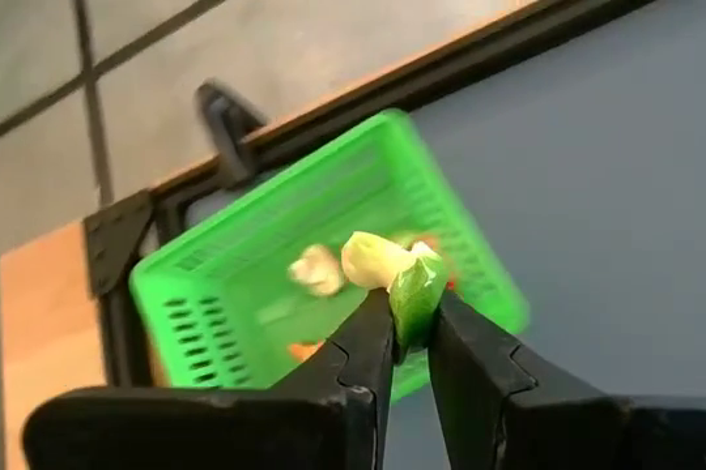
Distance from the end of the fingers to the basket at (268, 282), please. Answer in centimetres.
16.2cm.

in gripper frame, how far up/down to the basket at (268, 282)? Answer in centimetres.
Down: 5.7cm.

